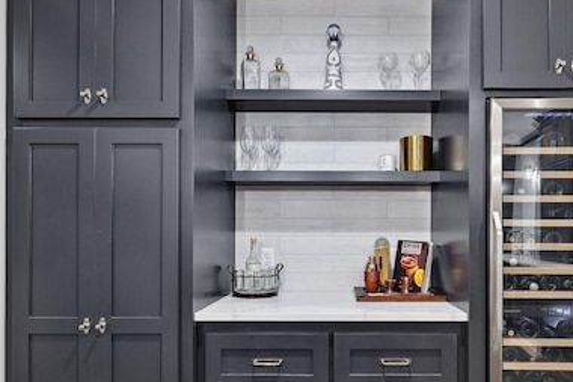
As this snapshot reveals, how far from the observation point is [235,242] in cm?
304

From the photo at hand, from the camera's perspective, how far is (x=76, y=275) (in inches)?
87.1

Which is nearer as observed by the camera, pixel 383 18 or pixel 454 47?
pixel 454 47

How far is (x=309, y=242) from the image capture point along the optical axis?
3021 millimetres

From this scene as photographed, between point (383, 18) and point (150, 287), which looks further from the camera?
point (383, 18)

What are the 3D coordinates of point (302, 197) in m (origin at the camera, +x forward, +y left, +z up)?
(3.04, -0.09, -0.04)

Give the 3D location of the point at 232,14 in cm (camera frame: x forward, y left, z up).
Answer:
(303, 27, 91)

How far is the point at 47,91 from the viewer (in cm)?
228

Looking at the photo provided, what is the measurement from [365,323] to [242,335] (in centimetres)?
50

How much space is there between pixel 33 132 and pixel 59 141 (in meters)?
0.10

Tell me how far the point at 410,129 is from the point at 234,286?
1.27 meters

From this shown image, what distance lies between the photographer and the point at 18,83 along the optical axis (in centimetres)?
229

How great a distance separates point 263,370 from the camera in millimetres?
2199

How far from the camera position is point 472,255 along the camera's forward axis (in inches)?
82.8

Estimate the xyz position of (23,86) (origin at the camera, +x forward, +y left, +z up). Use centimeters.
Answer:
(229, 101, 39)

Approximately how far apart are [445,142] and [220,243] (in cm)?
118

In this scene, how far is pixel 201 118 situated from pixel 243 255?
3.10ft

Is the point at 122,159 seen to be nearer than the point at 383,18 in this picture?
Yes

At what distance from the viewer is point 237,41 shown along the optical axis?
10.2 ft

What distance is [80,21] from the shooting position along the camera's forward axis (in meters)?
2.29

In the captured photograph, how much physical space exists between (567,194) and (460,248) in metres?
0.47
